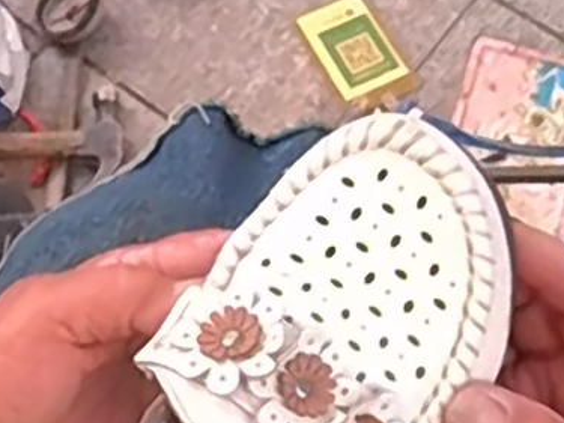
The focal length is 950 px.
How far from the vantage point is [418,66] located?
0.88 metres

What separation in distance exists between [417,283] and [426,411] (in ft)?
0.12

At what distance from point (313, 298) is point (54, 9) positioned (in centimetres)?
67.1

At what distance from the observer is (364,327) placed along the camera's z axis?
269 millimetres

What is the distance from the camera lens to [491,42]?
83.3 cm

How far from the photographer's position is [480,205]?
264mm

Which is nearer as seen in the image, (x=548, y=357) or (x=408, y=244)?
(x=408, y=244)

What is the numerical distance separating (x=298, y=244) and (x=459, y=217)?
0.04m

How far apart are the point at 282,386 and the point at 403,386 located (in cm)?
4.0

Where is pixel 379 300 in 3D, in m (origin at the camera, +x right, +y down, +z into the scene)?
(0.028, 0.025, 0.269)

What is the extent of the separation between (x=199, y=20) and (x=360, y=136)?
0.65 metres

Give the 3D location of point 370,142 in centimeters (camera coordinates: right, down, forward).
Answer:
(2.5, -1.9, 26.5)

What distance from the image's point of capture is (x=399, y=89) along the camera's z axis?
864 mm

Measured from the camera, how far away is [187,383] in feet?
0.82

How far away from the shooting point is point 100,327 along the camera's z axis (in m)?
0.28

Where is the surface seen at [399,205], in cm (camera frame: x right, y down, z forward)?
(3.3, -0.2, 26.6)

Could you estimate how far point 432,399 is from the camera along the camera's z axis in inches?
10.65

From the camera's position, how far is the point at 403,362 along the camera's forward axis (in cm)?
27.0

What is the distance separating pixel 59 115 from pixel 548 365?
612mm
